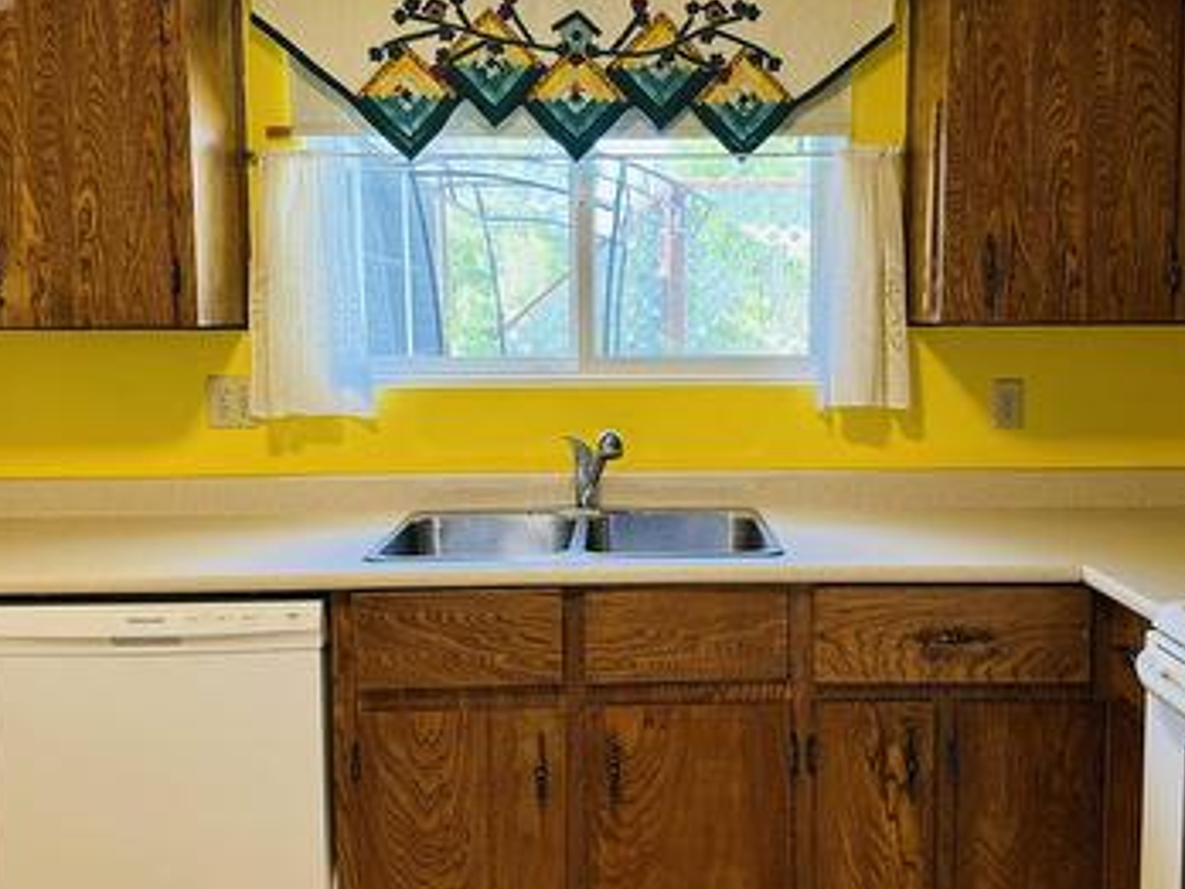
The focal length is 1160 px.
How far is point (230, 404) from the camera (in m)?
2.699
